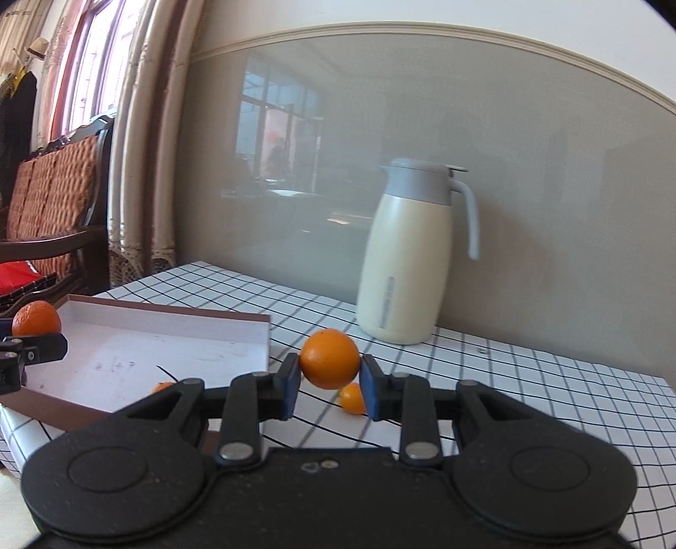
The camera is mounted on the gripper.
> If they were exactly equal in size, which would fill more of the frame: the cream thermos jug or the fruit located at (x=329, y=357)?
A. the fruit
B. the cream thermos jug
A
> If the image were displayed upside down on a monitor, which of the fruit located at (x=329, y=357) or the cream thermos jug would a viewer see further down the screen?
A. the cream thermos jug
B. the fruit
A
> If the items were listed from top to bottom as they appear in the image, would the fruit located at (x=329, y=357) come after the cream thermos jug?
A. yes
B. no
A
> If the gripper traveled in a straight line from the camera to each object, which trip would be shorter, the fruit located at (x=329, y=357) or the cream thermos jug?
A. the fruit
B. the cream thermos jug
A
